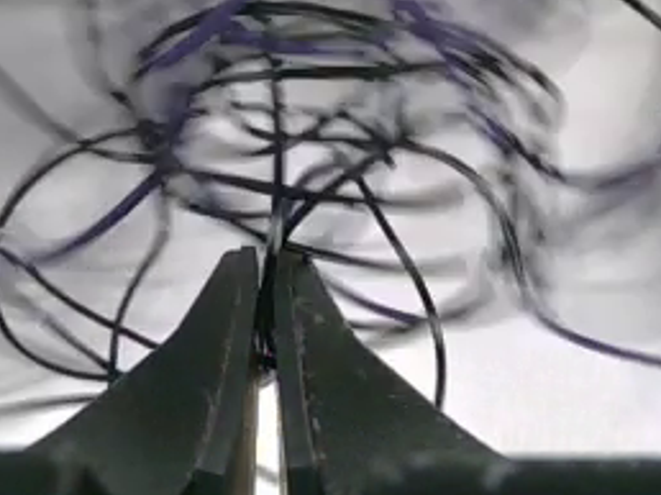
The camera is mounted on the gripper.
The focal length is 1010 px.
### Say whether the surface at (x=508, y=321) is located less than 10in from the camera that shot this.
Yes.

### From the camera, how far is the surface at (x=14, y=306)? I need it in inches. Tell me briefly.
It's 7.2in away.

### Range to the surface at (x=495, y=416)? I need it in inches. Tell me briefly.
Close to 9.1in.

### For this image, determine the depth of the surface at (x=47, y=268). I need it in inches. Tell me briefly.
Maybe 7.1in.

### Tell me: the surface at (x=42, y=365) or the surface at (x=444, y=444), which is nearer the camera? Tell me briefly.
The surface at (x=444, y=444), by the look of it.

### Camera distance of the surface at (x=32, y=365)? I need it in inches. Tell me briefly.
7.4in.

